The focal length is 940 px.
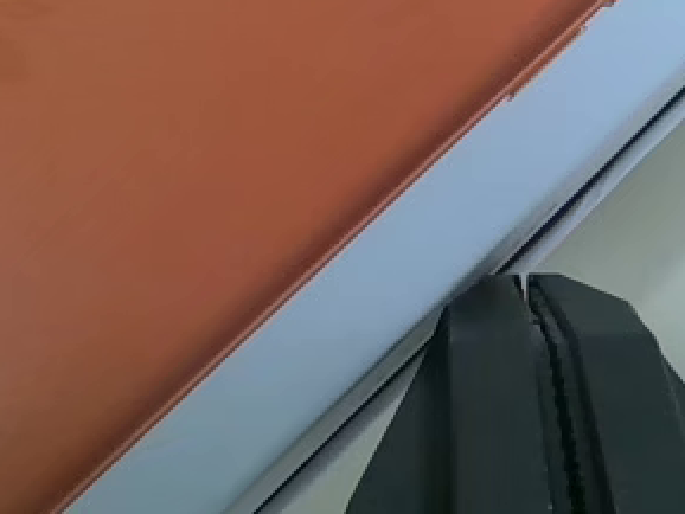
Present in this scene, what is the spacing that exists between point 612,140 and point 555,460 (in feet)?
0.113

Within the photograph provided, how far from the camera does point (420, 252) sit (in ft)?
0.277

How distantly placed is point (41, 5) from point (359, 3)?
3.2cm

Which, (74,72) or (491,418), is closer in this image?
(491,418)

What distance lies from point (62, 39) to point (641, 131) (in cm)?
5.9

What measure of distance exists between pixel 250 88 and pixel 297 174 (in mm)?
10

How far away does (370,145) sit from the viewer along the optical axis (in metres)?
0.096

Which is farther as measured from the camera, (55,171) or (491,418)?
(55,171)

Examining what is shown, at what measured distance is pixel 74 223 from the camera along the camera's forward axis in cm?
9.4

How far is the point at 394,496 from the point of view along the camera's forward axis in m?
0.067

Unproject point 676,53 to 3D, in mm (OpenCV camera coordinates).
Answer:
(32, -20, 88)

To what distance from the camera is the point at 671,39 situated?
8.8 centimetres

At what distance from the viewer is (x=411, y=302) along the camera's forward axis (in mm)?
84

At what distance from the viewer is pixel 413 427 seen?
0.071 m

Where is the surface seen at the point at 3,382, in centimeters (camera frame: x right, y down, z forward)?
(-3.2, 1.2, 9.1)

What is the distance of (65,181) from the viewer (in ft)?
0.312

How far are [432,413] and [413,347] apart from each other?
0.015 metres

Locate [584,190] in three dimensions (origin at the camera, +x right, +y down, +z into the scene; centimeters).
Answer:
(2.4, -0.7, 9.1)

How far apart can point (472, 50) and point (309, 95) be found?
0.018 metres

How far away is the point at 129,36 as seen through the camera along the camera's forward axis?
98 millimetres
